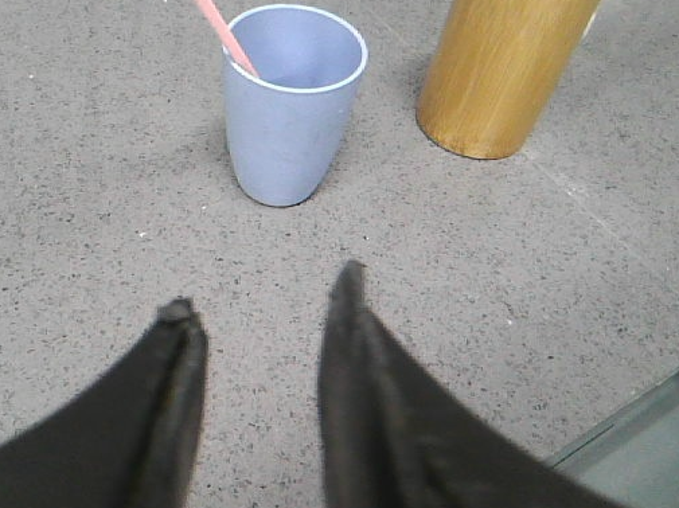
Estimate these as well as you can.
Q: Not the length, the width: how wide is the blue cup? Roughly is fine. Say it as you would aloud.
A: three inches
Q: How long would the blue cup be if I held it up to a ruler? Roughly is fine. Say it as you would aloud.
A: five inches
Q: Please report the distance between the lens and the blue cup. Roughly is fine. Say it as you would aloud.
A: thirteen inches
